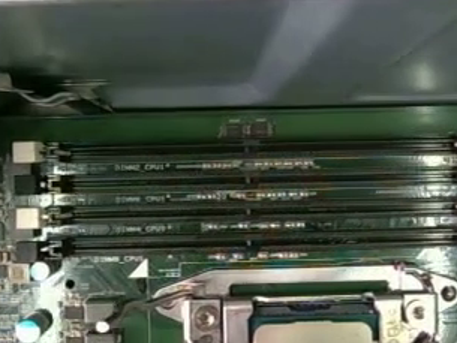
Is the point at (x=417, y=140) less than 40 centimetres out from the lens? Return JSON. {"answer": true}
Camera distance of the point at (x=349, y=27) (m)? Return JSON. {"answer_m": 0.102}
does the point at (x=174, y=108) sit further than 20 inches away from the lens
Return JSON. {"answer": false}
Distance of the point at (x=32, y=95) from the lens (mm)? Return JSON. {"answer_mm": 172}
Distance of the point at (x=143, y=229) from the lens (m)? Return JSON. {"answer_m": 0.196}
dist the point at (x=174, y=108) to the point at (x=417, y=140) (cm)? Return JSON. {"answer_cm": 8.1}
